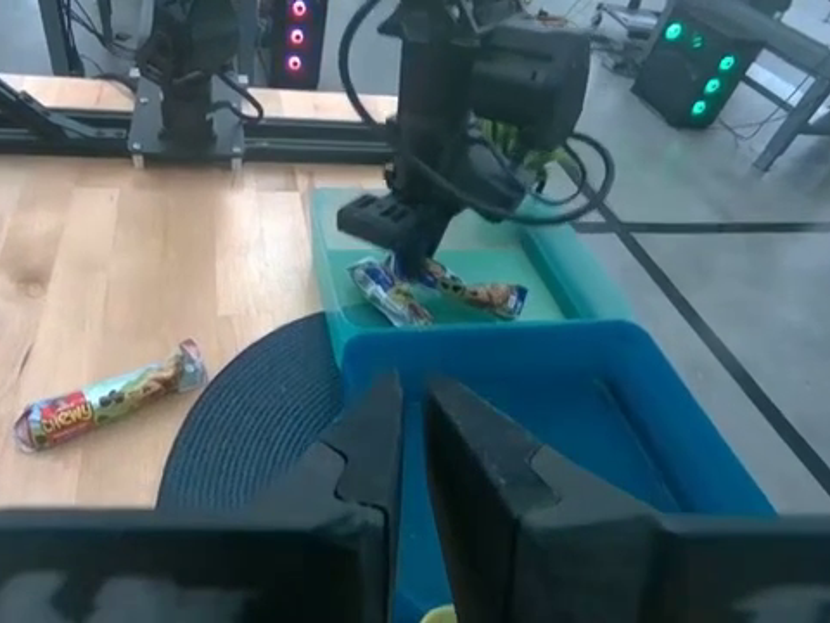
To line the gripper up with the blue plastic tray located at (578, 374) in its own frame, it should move 188 millimetres to the right and 176 millimetres down.
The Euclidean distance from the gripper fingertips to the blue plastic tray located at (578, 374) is 436 millimetres.
